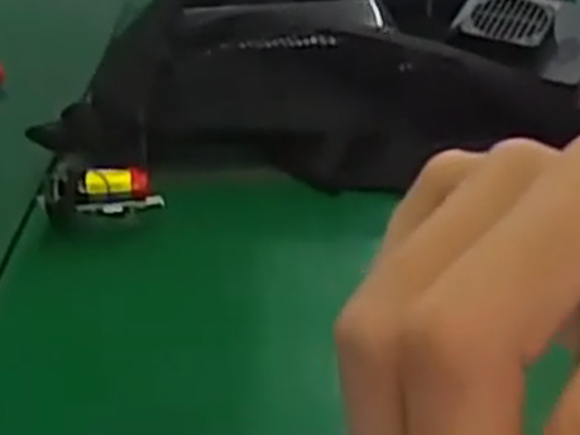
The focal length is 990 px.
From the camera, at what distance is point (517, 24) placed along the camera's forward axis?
0.49 metres

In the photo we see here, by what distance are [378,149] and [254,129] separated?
0.205 feet

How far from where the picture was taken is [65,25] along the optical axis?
44.47 inches

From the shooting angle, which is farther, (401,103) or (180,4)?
(180,4)

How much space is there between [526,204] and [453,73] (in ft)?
1.04

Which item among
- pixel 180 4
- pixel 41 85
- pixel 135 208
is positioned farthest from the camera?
pixel 41 85

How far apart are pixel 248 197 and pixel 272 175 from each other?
18 mm

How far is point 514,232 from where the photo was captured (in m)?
0.16

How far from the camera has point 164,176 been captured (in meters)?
0.49

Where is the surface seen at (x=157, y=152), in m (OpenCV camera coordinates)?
(-0.064, -0.032, 0.492)

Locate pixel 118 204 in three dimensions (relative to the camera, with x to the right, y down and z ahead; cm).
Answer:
(-7.9, -0.6, 46.7)

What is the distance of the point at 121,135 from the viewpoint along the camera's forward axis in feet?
1.65

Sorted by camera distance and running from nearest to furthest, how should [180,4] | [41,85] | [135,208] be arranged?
1. [135,208]
2. [180,4]
3. [41,85]

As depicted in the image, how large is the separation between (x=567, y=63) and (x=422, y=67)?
0.250 ft

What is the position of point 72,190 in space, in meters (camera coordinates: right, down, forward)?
(-0.100, -0.013, 0.473)

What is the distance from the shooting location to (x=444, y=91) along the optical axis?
0.48m

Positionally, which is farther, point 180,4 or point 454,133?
point 180,4

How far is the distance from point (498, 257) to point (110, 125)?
372 millimetres

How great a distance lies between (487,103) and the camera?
480mm

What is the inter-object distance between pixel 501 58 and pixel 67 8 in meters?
0.72

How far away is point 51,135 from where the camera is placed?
0.52 meters

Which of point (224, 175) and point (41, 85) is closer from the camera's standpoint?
point (224, 175)

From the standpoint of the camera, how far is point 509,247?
158 mm
